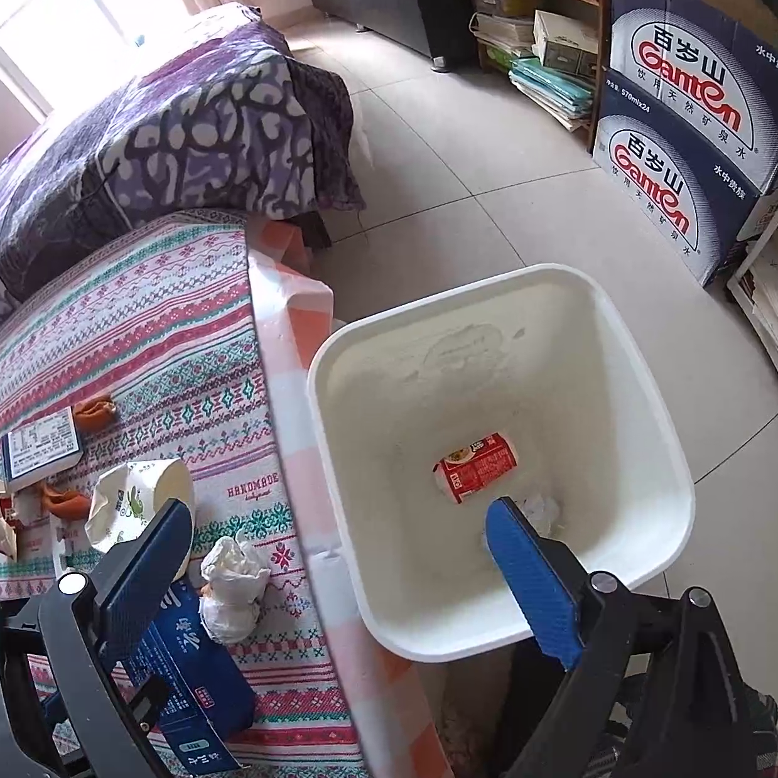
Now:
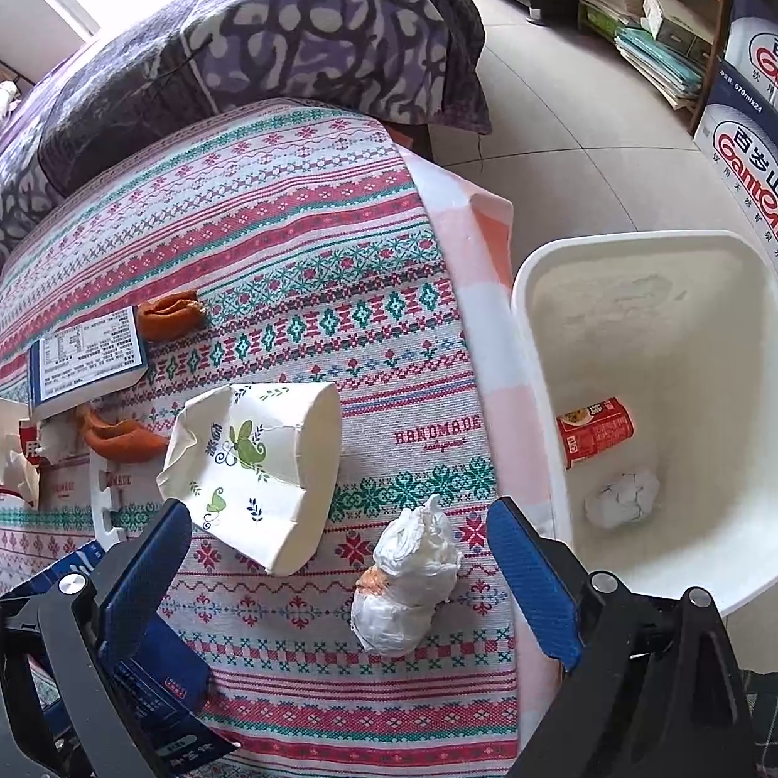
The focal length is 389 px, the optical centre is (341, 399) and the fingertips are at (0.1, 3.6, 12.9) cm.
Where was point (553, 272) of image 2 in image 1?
[354, 349]
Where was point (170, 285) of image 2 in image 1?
[95, 389]
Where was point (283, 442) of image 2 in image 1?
[148, 499]
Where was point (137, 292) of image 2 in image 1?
[74, 394]
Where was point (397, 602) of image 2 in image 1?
[219, 600]
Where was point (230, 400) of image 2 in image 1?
[126, 473]
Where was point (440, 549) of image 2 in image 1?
[239, 564]
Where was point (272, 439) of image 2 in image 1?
[144, 498]
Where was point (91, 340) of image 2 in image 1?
[44, 433]
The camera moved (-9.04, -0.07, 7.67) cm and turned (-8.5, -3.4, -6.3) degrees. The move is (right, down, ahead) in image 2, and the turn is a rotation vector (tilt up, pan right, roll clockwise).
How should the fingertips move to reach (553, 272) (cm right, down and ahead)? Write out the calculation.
Same point in image 1: (354, 349)
Lens distortion: too large to triangulate
Depth ≈ 18.3 cm
Right of the camera ≈ 11.7 cm
Down from the camera ≈ -7.0 cm
From the fingertips = (right, down, depth) − fingertips = (11.7, -7.0, 18.3) − (0.1, 3.6, 12.9) = (11.6, -10.6, 5.4) cm
Between the fingers? no
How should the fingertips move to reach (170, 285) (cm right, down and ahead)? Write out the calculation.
Same point in image 1: (95, 389)
Lens distortion: too large to triangulate
Depth ≈ 25.1 cm
Right of the camera ≈ -12.2 cm
Down from the camera ≈ -8.2 cm
From the fingertips = (right, down, depth) − fingertips = (-12.2, -8.2, 25.1) − (0.1, 3.6, 12.9) = (-12.3, -11.8, 12.2) cm
Between the fingers? no
